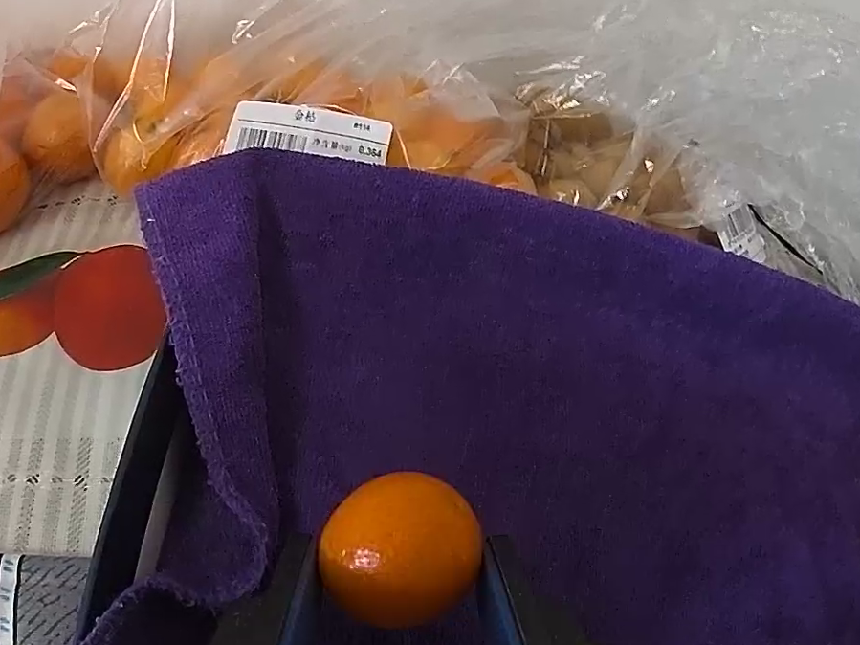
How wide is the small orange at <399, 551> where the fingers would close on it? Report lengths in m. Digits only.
0.031
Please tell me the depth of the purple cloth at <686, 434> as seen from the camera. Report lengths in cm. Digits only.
17.7
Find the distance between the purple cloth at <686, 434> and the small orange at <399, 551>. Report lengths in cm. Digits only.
12.1
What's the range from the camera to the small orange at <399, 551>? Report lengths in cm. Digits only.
10.3
